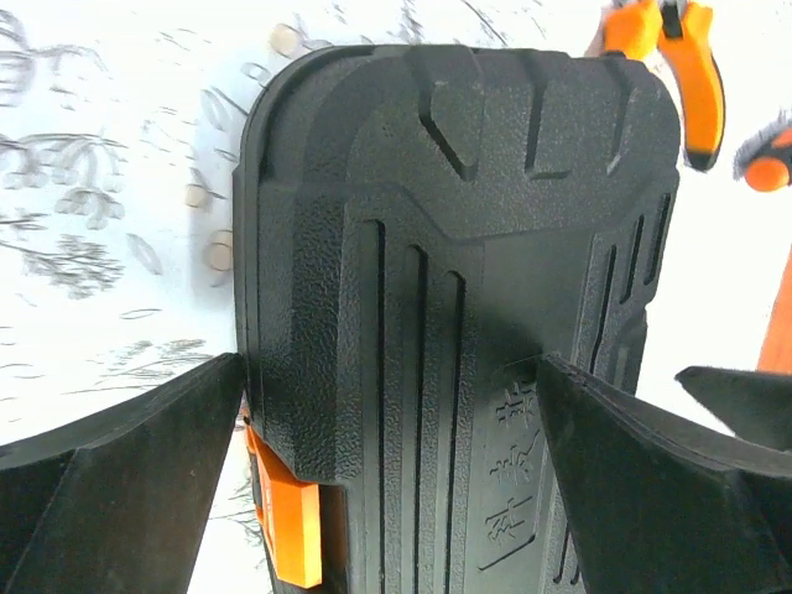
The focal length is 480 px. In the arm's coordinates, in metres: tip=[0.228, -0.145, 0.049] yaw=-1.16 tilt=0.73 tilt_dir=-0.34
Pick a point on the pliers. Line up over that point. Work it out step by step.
Pliers: at (675, 27)
Spot straight below the gripper: (387, 363)
Gap right in the picture ≈ 0.169 m
Gap up in the picture ≈ 0.111 m
Picture right, in the arm's axes = (cos(yaw), sin(yaw)) = (cos(-1.16), sin(-1.16)) = (0.399, -0.917)
Picture up, in the arm's axes = (-sin(yaw), cos(yaw)) = (0.917, 0.399)
Move = gap right × picture right + gap up × picture up = 0.169 × (0.399, -0.917) + 0.111 × (0.917, 0.399) = (0.169, -0.111) m
New position = tip + move = (0.228, -0.145) + (0.169, -0.111) = (0.397, -0.256) m
Distance to move = √(0.169² + (-0.111)²) = 0.202 m
Already lined up (within 0.02 m)? 0.202 ≥ 0.02, so no
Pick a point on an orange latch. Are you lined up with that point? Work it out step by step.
Orange latch: at (287, 512)
Spot straight below the gripper: (387, 363)
Gap right in the picture ≈ -0.040 m
Gap up in the picture ≈ -0.026 m
Picture right, in the arm's axes = (cos(yaw), sin(yaw)) = (cos(-1.16), sin(-1.16)) = (0.399, -0.917)
Picture up, in the arm's axes = (-sin(yaw), cos(yaw)) = (0.917, 0.399)
Move = gap right × picture right + gap up × picture up = -0.040 × (0.399, -0.917) + (-0.026) × (0.917, 0.399) = (-0.040, 0.026) m
New position = tip + move = (0.228, -0.145) + (-0.040, 0.026) = (0.188, -0.119) m
Distance to move = √((-0.040)² + 0.026²) = 0.048 m
Lined up (within 0.02 m)? 0.048 ≥ 0.02, so no
